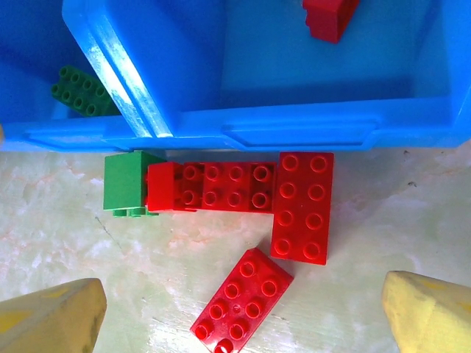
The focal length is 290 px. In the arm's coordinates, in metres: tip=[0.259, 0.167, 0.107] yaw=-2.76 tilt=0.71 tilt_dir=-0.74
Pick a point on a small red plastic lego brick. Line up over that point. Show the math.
Small red plastic lego brick: pixel (257, 282)
Going straight down, the gripper lands at: (288, 264)
Offset right in the picture ~ -0.019 m
Offset up in the picture ~ -0.010 m
Picture right, in the arm's axes = (cos(yaw), sin(yaw)) = (cos(-2.76), sin(-2.76)) = (-0.928, -0.372)
Picture up, in the arm's axes = (-sin(yaw), cos(yaw)) = (0.372, -0.928)
Move = offset right * picture right + offset up * picture up = -0.019 * (-0.928, -0.372) + (-0.010) * (0.372, -0.928) = (0.014, 0.016) m
Target = tip + move = (0.259, 0.167) + (0.014, 0.016) = (0.273, 0.183) m
Length of the move = sqrt(0.014**2 + 0.016**2) = 0.021 m
Lined up already (within 0.02 m)? 0.021 >= 0.02, so no
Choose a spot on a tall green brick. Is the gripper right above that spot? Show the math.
Tall green brick: pixel (126, 168)
Going straight down, the gripper lands at: (288, 264)
Offset right in the picture ~ -0.104 m
Offset up in the picture ~ 0.062 m
Picture right, in the arm's axes = (cos(yaw), sin(yaw)) = (cos(-2.76), sin(-2.76)) = (-0.928, -0.372)
Picture up, in the arm's axes = (-sin(yaw), cos(yaw)) = (0.372, -0.928)
Move = offset right * picture right + offset up * picture up = -0.104 * (-0.928, -0.372) + 0.062 * (0.372, -0.928) = (0.120, -0.019) m
Target = tip + move = (0.259, 0.167) + (0.120, -0.019) = (0.379, 0.148) m
Length of the move = sqrt(0.120**2 + (-0.019)**2) = 0.121 m
Lined up (within 0.02 m)? 0.121 >= 0.02, so no
